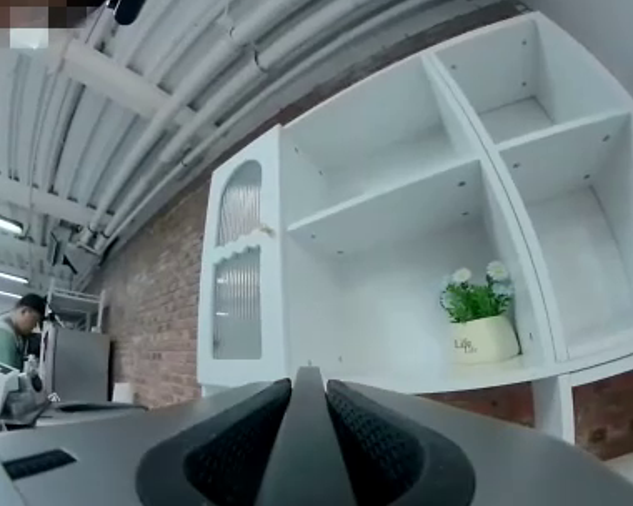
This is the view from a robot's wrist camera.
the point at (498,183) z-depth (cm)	32.5
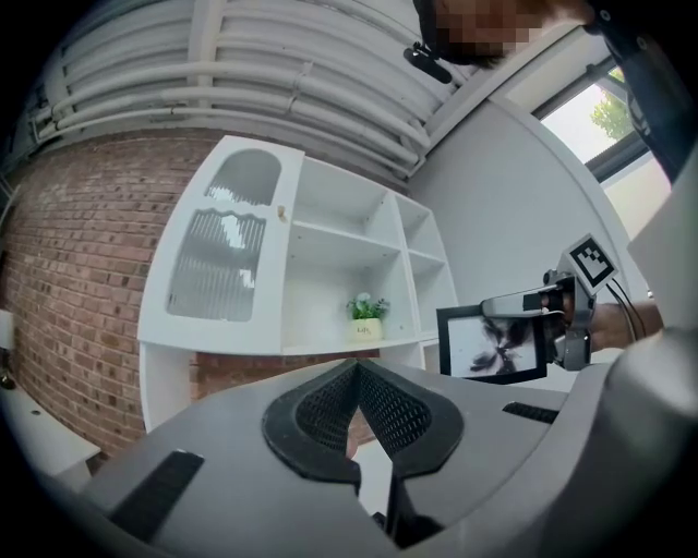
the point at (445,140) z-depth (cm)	108.2
